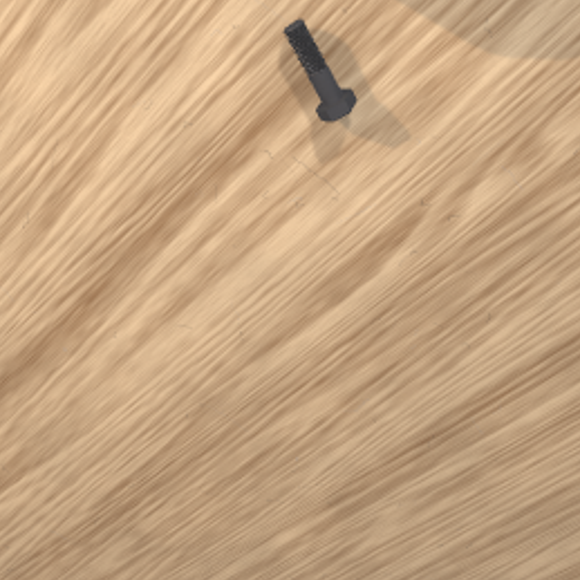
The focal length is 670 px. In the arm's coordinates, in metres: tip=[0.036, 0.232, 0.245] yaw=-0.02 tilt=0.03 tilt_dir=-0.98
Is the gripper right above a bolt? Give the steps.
Bolt: at (319, 75)
Where the gripper would land: (261, 59)
Error right in the picture ≈ 0.019 m
Error up in the picture ≈ -0.002 m
Picture right, in the arm's axes = (cos(yaw), sin(yaw)) = (cos(-0.02), sin(-0.02)) = (1.000, -0.020)
Picture up, in the arm's axes = (-sin(yaw), cos(yaw)) = (0.020, 1.000)
Move = error right * picture right + error up * picture up = 0.019 * (1.000, -0.020) + (-0.002) * (0.020, 1.000) = (0.019, -0.002) m
Target = tip + move = (0.036, 0.232) + (0.019, -0.002) = (0.055, 0.230) m
Length of the move = sqrt(0.019^2 + (-0.002)^2) = 0.019 m
Lined up (within 0.02 m)? 0.019 < 0.02, so yes
